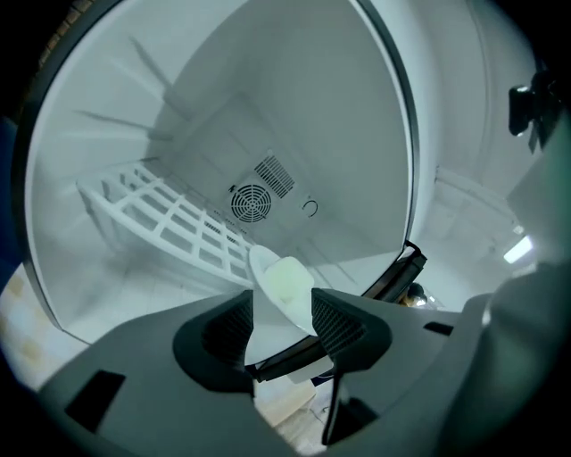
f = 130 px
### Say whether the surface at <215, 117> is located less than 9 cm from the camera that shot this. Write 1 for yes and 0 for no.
0

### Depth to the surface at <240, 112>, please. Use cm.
17.3 cm

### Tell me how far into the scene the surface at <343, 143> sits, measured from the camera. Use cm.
13.9 cm

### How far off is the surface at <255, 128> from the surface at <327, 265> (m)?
0.297 m

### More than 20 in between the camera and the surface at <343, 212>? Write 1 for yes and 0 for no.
0

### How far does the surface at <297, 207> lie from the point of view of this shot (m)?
0.310 m

